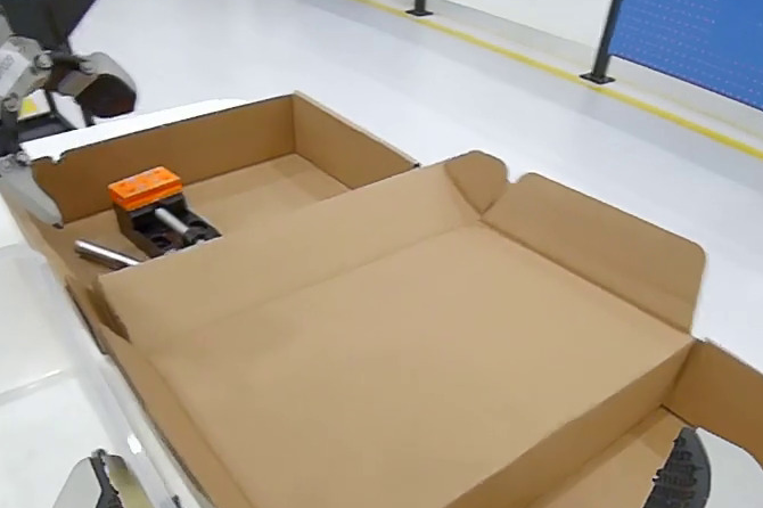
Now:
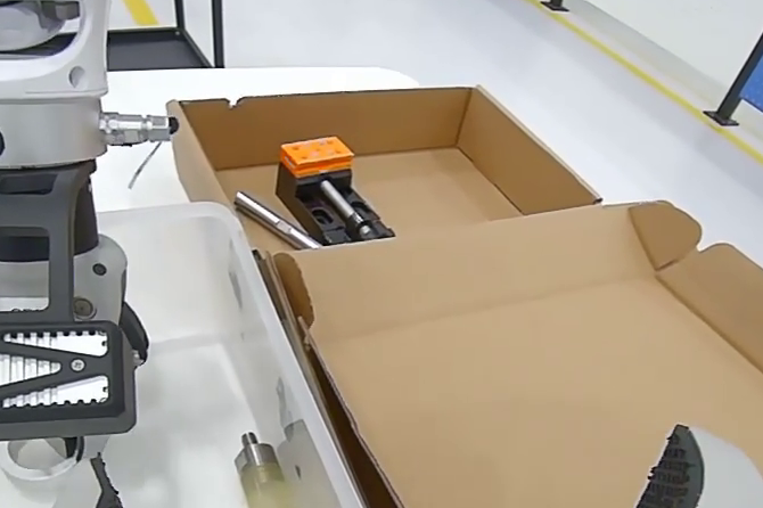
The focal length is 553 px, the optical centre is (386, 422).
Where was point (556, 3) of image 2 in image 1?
[420, 9]
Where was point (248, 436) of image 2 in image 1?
[99, 452]
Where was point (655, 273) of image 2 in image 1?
[480, 218]
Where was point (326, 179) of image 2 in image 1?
[159, 207]
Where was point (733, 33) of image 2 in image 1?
out of view
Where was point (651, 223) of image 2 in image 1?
[466, 173]
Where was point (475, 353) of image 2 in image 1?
[303, 327]
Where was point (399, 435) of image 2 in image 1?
[227, 415]
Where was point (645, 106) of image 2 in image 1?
[524, 84]
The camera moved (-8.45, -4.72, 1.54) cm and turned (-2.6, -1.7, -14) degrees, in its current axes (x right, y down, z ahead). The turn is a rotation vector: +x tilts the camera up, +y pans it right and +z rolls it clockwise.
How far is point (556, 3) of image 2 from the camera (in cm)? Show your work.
Same point in image 1: (420, 9)
Lens distortion: too large to triangulate
Estimated depth ≈ 315.4 cm
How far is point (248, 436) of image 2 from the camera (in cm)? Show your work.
Same point in image 1: (99, 452)
Lens distortion: small
Corrected for the turn = (99, 452) rotated by (2.6, 1.7, 14) degrees = (123, 359)
Parallax in x = 123 - 248 = -125 px
Pixels from centre = 123 - 386 = -263 px
Depth = (focal length × move right - pixels from centre × move ahead) / parallax = (553 × (-8.45) - (-263) × 1.54) / (-125) = (-4672.85 - (-405.02)) / (-125) = -4267.83 / (-125) = 34.1 cm
